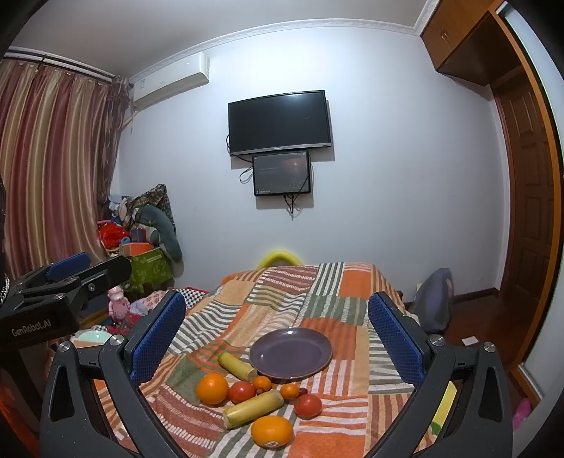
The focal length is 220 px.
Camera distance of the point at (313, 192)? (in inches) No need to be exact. Estimated at 59 in.
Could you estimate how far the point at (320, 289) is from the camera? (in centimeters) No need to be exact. About 75 cm from the camera.
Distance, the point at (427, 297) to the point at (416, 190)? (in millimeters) Straight line: 775 mm.
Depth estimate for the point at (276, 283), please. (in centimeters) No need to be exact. Close to 79 cm.
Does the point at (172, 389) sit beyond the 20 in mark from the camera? no
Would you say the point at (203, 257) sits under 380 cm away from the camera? yes
